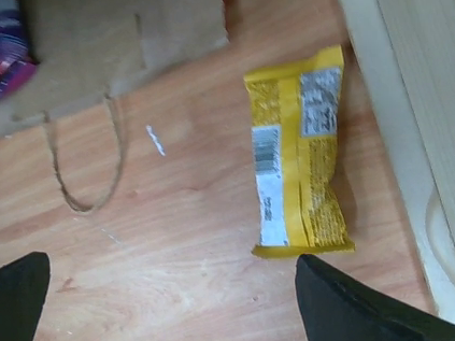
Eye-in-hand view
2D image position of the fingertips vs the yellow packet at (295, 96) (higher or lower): Lower.
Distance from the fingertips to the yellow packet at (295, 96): 15.7 cm.
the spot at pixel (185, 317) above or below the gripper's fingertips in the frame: Below.
